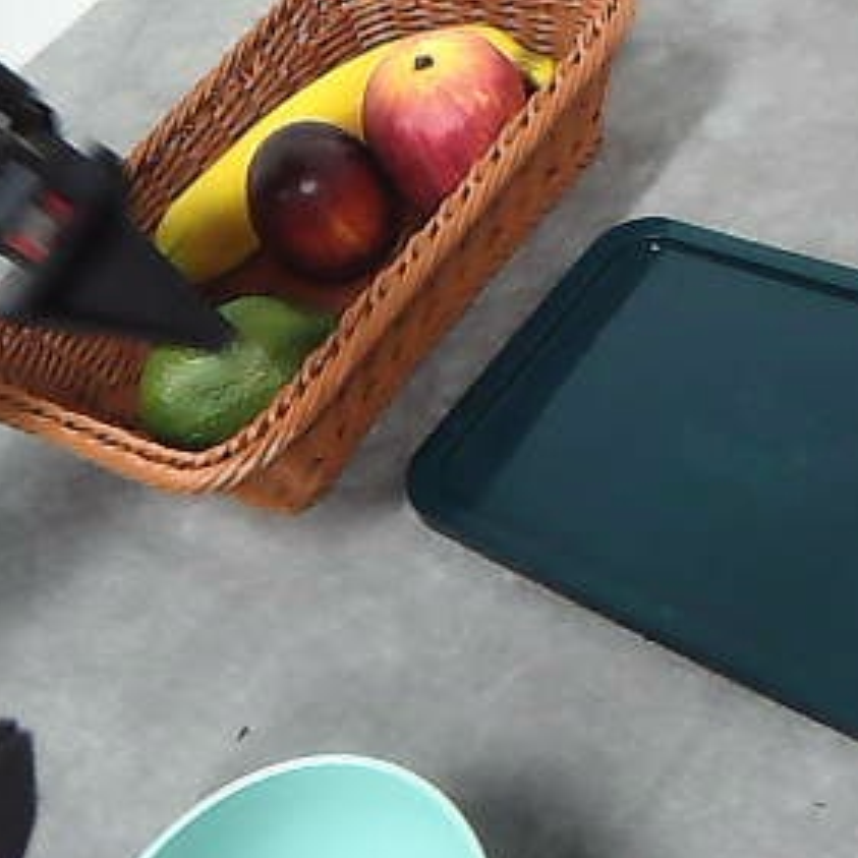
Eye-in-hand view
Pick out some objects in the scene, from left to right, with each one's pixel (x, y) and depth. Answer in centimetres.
1. green lime: [190, 398]; 50.9 cm
2. yellow banana: [209, 230]; 58.8 cm
3. red apple: [319, 203]; 55.5 cm
4. red apple: [438, 99]; 54.9 cm

